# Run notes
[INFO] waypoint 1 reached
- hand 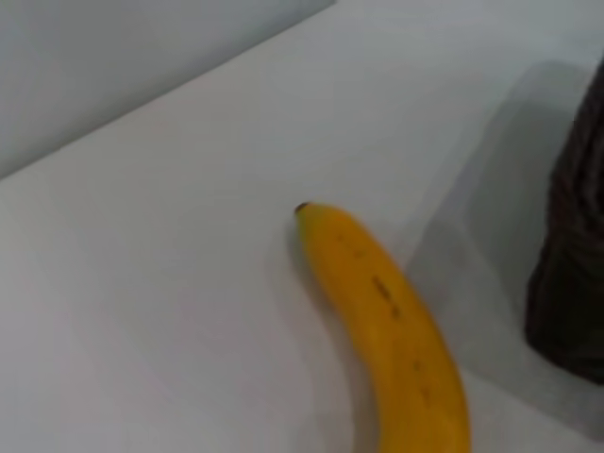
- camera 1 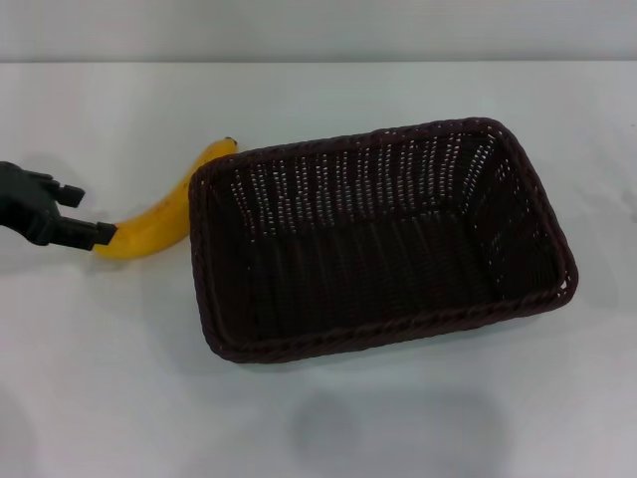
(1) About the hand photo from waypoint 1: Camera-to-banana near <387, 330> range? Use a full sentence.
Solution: Looking through the camera, the banana near <387, 330> is about 25.2 cm away.
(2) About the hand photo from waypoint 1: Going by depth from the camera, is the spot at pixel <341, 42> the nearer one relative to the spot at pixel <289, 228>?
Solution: no
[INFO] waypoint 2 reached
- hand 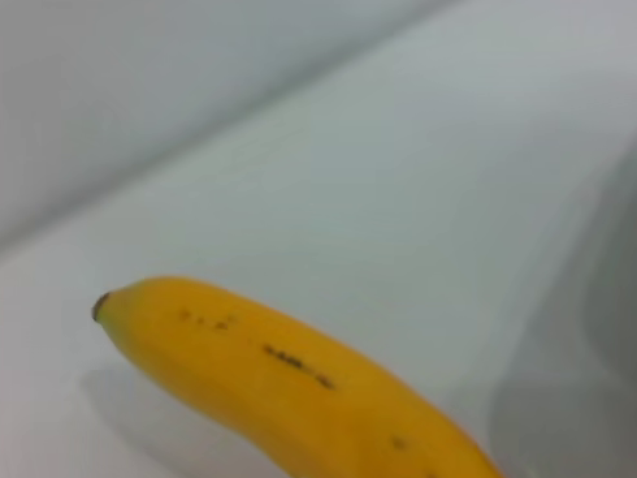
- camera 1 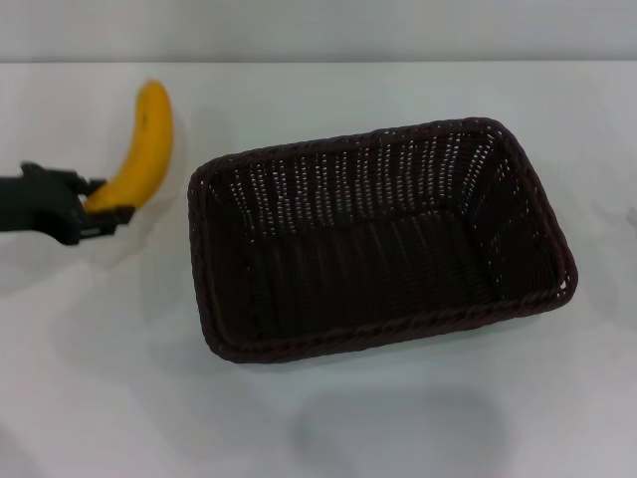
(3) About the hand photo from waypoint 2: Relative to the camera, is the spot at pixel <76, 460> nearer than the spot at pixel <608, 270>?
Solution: yes
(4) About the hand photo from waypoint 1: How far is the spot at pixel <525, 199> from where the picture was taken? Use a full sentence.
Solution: The depth of the spot at pixel <525, 199> is 36.0 cm.
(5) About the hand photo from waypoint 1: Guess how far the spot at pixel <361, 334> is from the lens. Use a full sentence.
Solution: The distance from the camera to the spot at pixel <361, 334> is 26.0 cm.
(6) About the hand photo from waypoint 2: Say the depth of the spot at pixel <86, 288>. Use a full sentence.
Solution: The z-distance from the camera to the spot at pixel <86, 288> is 36.0 cm.
